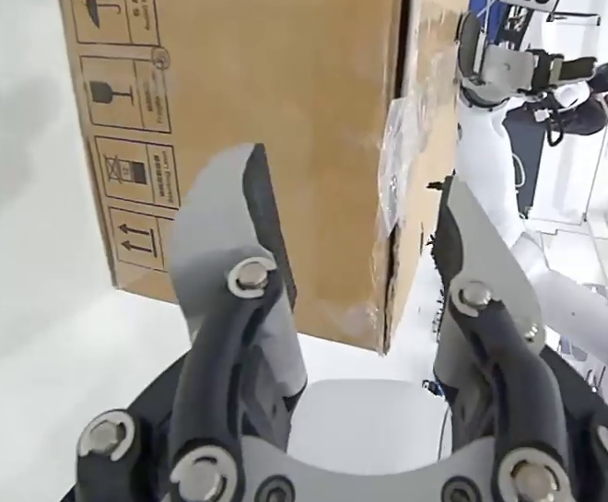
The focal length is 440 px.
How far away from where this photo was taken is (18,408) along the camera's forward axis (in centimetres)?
23.2

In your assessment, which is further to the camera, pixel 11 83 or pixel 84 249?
pixel 84 249

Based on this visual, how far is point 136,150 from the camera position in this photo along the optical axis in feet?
0.713

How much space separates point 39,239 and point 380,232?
158 mm

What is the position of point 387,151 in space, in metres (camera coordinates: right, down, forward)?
(0.033, -0.040, 0.172)

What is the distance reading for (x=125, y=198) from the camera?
0.234 metres

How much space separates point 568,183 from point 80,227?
8827 mm

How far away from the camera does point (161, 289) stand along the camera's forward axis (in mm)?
254

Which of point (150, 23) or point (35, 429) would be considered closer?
point (150, 23)

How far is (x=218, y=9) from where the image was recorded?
0.168 metres

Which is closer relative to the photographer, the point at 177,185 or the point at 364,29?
the point at 364,29

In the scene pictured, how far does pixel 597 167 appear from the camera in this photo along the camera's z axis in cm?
719.0

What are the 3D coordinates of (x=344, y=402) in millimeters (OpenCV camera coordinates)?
(52, 192, 586)

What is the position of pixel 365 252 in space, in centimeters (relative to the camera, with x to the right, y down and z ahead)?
(2.7, 0.1, 19.2)

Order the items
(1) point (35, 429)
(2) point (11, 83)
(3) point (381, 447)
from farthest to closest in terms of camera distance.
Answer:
(3) point (381, 447)
(1) point (35, 429)
(2) point (11, 83)

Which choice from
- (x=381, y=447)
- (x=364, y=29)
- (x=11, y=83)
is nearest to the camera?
(x=364, y=29)

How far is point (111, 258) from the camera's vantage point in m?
0.258

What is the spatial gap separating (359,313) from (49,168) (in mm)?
159

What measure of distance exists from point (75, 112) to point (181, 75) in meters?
0.066

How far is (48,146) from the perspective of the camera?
8.36 inches

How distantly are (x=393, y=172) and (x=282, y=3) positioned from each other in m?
0.081

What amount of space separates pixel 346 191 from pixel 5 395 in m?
0.181

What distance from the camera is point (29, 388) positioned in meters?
0.235
